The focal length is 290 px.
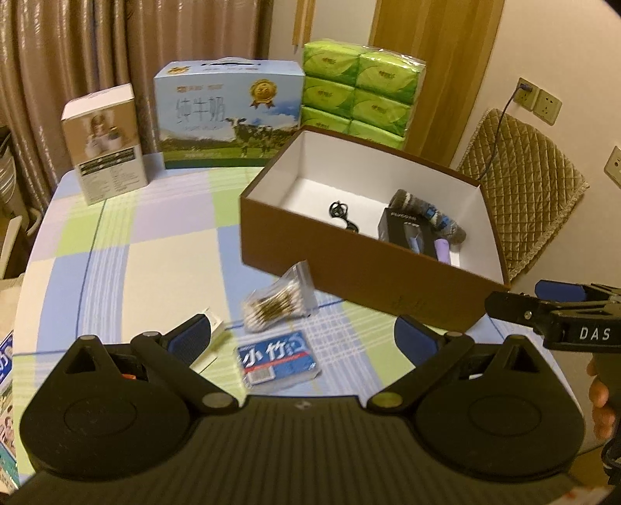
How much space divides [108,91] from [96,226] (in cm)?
25.2

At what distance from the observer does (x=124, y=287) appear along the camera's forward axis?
34.9 cm

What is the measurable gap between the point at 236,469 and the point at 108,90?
23.44 inches

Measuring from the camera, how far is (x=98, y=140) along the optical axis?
1.233ft

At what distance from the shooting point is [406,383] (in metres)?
0.066

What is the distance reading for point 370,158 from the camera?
492mm

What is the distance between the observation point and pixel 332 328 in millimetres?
360

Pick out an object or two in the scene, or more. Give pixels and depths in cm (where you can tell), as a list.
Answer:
- tabletop [155, 249]: 40.3 cm
- small upright carton [105, 144]: 38.9 cm
- milk carton [229, 113]: 48.3 cm
- flat blue packet [278, 359]: 29.2 cm
- small white carton [214, 319]

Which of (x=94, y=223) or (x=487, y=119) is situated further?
(x=487, y=119)

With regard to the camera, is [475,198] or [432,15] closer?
[475,198]

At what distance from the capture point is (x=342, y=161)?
1.688ft

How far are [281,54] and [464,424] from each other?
4.270 feet

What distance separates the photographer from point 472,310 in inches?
12.70

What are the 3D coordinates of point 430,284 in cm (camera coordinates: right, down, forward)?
(14.8, 4.3, 31.6)

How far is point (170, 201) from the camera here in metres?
0.479

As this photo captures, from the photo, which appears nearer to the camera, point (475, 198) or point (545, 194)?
point (475, 198)

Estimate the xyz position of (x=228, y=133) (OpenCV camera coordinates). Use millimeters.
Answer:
(-146, -221, 512)

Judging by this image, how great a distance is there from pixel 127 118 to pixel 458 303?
0.573 m
